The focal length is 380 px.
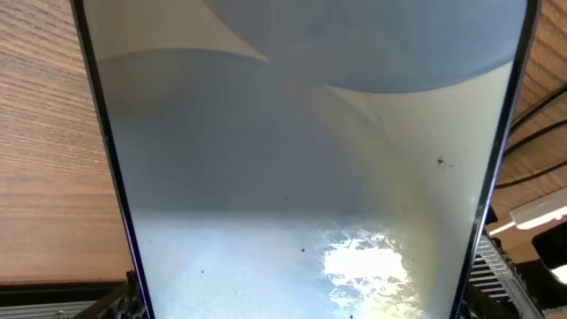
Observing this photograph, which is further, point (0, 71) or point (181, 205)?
point (0, 71)

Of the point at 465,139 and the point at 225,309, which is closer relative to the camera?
the point at 465,139

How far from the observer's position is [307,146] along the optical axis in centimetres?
7.0

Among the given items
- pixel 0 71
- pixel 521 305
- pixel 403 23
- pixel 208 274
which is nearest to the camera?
pixel 403 23

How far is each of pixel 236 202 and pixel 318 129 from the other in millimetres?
22

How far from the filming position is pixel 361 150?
0.07 m

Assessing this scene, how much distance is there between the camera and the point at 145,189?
77 millimetres

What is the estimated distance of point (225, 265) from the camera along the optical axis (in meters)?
0.08

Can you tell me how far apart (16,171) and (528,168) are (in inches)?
16.92

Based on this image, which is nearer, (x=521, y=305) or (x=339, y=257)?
(x=339, y=257)

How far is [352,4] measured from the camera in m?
0.06

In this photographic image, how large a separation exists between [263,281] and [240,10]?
0.185ft

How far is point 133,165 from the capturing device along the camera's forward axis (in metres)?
0.07

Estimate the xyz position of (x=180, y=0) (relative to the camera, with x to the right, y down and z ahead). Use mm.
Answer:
(-17, -26, 62)

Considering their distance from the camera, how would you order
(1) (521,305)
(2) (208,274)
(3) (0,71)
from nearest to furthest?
1. (2) (208,274)
2. (3) (0,71)
3. (1) (521,305)

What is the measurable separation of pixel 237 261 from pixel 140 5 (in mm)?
53

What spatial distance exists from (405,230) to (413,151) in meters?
0.02

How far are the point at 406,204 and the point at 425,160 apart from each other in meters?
0.01

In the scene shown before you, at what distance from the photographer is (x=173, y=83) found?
67 millimetres

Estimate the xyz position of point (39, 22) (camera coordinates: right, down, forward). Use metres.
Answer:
(-0.084, -0.047, 0.135)

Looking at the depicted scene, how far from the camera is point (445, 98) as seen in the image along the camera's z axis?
0.07 meters

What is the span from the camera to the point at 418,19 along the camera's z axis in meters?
0.06

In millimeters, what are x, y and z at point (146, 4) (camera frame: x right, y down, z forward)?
(-22, -25, 63)
